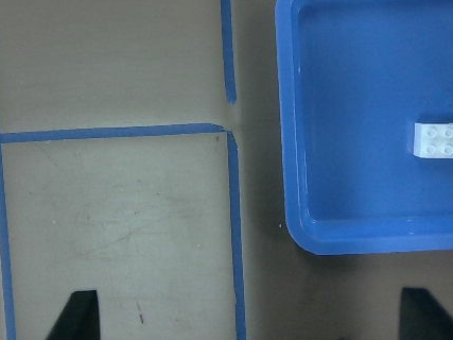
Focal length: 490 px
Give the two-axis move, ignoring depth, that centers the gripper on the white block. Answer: 197mm to the right; 2mm up
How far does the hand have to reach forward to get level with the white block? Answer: 311mm
